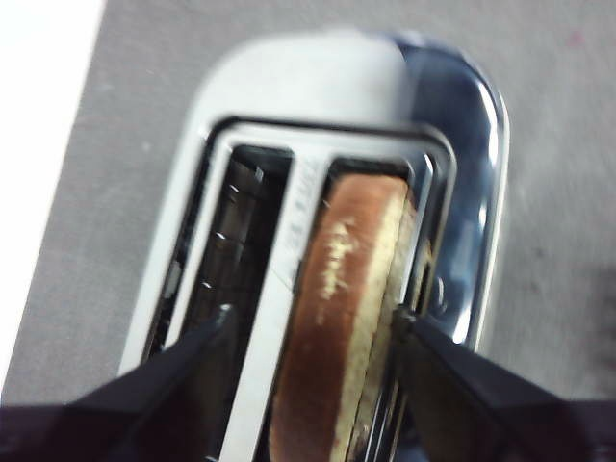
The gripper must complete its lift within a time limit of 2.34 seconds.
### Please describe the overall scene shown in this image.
A shiny metallic toaster with two slots is viewed from above on a grey surface. A piece of bread with a brown crust sits in the right slot, while the left slot appears empty. Dark, blurred gripper fingers are visible at the bottom of the frame, and a bright white area fills the left edge.

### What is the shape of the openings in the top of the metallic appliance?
The openings are long, narrow rectangles.

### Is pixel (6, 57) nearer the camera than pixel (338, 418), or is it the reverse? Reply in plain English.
The closer one is pixel (338, 418).

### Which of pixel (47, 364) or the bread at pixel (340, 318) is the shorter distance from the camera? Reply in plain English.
The bread at pixel (340, 318) is closest.

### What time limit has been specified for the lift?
The specified time limit for the lift is 2.34 seconds.

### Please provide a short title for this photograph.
Bread in a Toaster Slot

